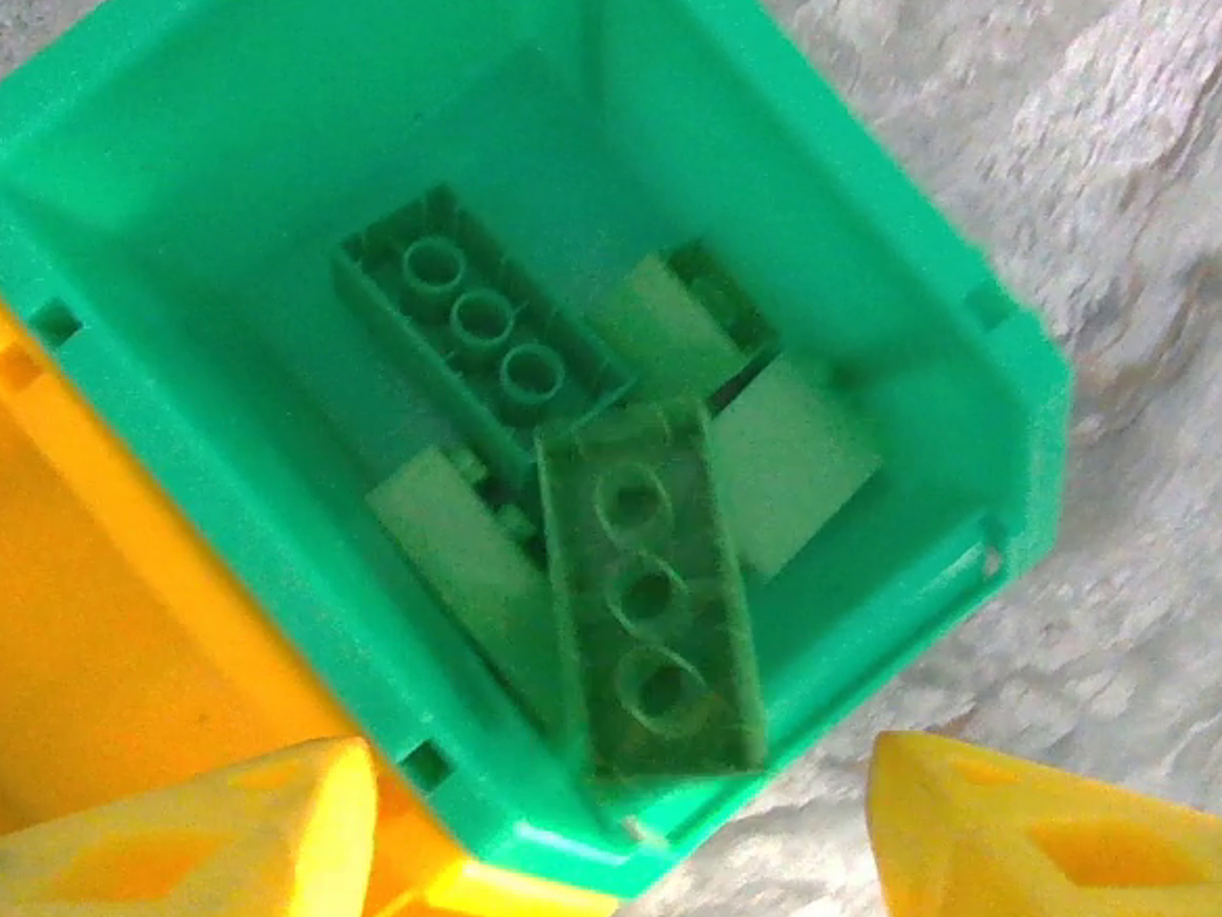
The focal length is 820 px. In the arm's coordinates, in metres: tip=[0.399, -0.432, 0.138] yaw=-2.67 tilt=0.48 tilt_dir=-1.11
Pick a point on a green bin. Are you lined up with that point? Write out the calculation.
Green bin: at (243, 116)
Where the gripper would land: (617, 683)
Gap right in the picture: about -0.068 m
Gap up in the picture: about 0.102 m
Picture right, in the arm's axes = (cos(yaw), sin(yaw)) = (cos(-2.67), sin(-2.67)) = (-0.891, -0.454)
Picture up, in the arm's axes = (-sin(yaw), cos(yaw)) = (0.454, -0.891)
Move = gap right * picture right + gap up * picture up = -0.068 * (-0.891, -0.454) + 0.102 * (0.454, -0.891) = (0.107, -0.060) m
Goal = tip + move = (0.399, -0.432) + (0.107, -0.060) = (0.506, -0.492) m
Distance to move = sqrt(0.107^2 + (-0.060)^2) = 0.123 m
Lined up (within 0.02 m)? 0.123 >= 0.02, so no
